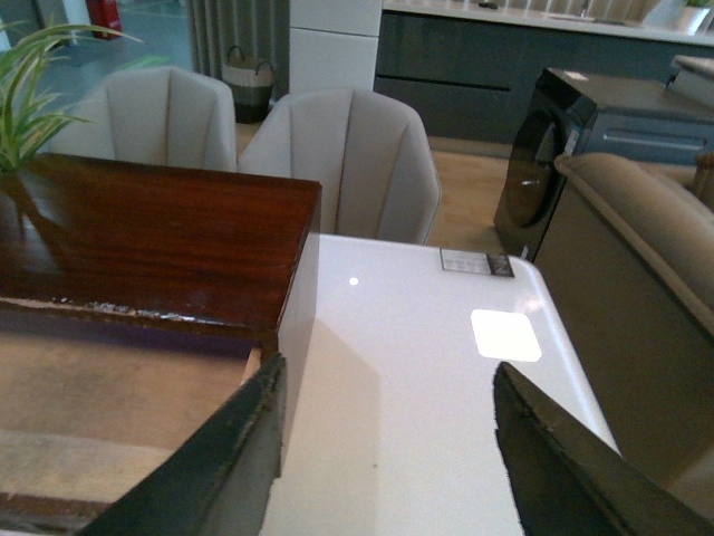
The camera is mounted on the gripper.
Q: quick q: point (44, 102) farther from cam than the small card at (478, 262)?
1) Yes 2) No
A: 2
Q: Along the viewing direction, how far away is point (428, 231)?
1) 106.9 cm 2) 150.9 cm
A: 1
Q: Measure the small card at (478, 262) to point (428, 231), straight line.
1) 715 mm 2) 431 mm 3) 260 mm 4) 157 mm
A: 3
